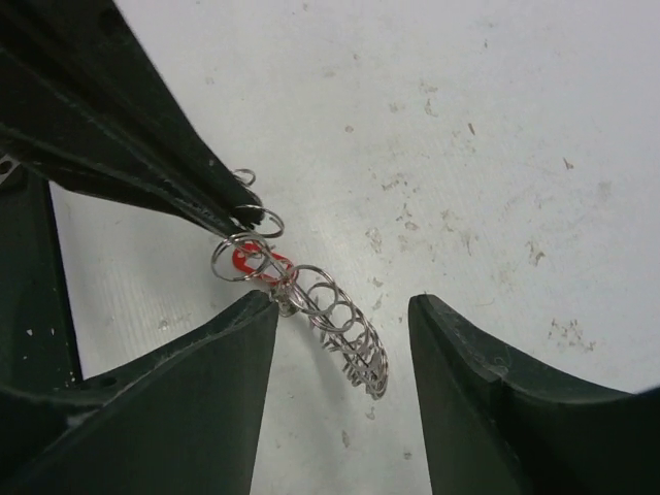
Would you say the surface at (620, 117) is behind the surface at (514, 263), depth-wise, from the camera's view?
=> Yes
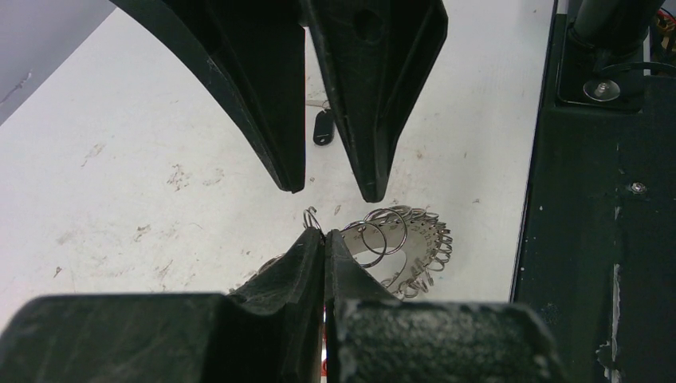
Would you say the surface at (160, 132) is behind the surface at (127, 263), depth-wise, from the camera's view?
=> Yes
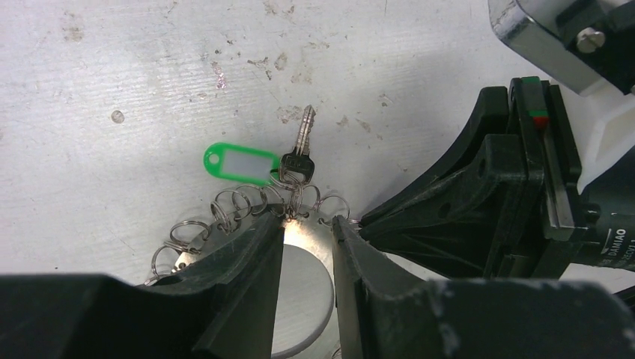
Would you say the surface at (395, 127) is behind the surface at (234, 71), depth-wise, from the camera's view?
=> Yes
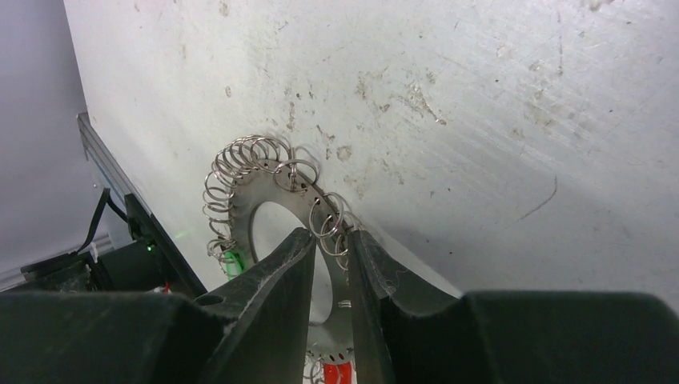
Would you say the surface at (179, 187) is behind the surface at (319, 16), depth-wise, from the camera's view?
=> Yes
